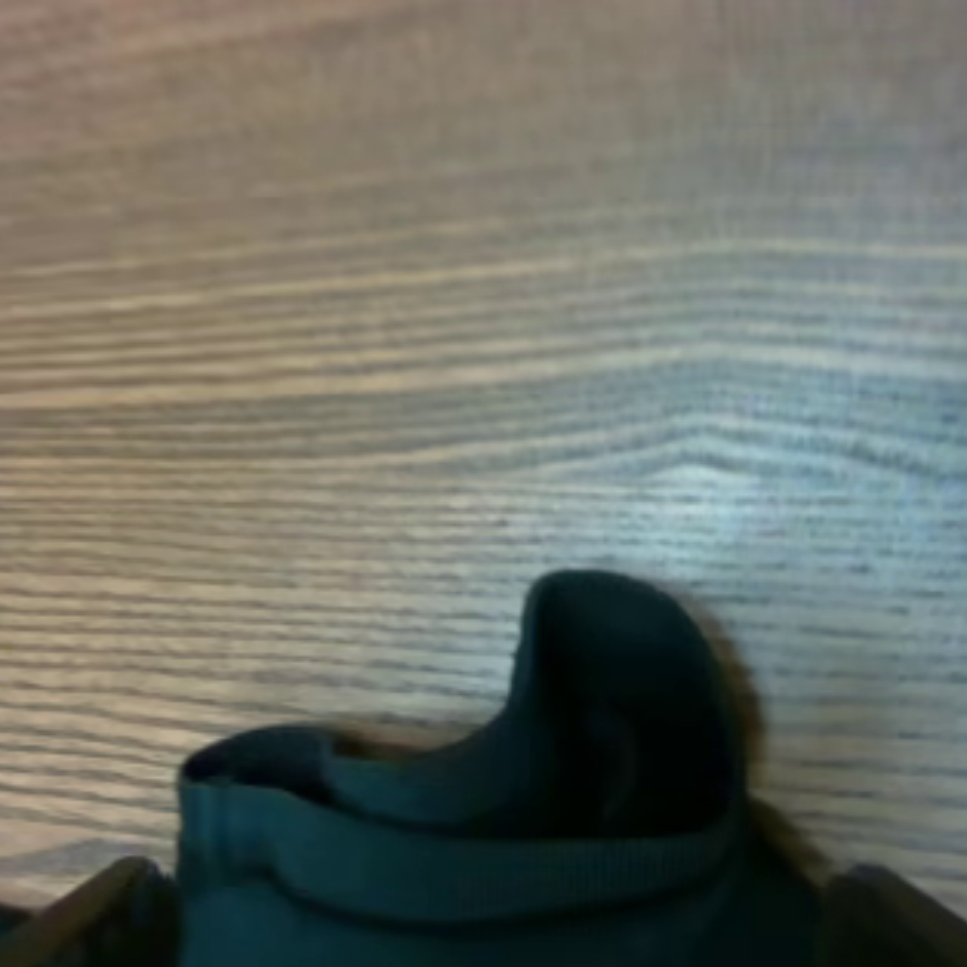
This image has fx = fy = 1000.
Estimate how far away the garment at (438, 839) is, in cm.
19.0
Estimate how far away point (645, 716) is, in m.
0.18
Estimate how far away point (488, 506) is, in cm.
19.5
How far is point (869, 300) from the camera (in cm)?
17.8
